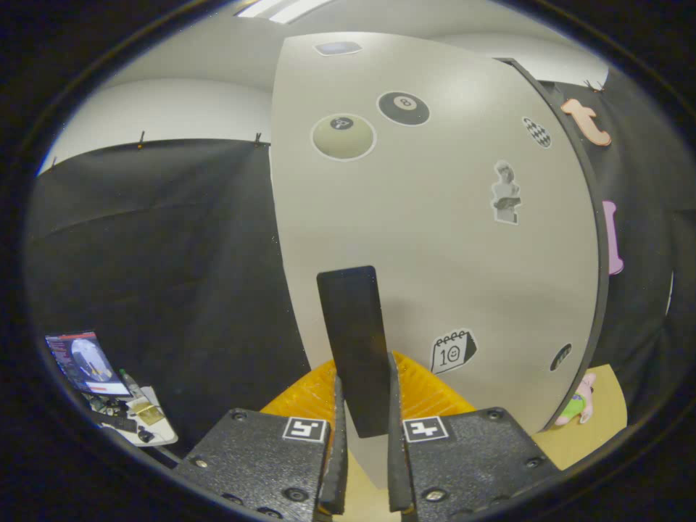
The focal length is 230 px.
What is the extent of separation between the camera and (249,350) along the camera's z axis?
0.926 meters

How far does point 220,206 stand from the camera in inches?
36.34

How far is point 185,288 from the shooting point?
80.9 cm

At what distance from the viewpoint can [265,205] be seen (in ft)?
3.513

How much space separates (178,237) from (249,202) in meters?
0.392

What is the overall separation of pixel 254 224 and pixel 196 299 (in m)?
0.477

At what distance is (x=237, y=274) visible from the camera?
951 mm

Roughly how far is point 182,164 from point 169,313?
774 mm

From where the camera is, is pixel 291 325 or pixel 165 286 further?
pixel 291 325

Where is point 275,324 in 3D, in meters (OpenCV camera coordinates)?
(-0.343, 0.339, 1.026)

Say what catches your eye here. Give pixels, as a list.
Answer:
- small table (164, 432)
- shoe cabinet door (445, 239)
- dark flat handle (354, 341)
- lit screen (84, 362)

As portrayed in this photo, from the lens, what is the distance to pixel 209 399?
741mm

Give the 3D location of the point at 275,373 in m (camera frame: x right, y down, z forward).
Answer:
(-0.363, 0.626, 0.976)

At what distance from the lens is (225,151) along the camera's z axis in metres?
0.935

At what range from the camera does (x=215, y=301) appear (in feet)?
2.879

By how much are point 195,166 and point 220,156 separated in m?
0.141
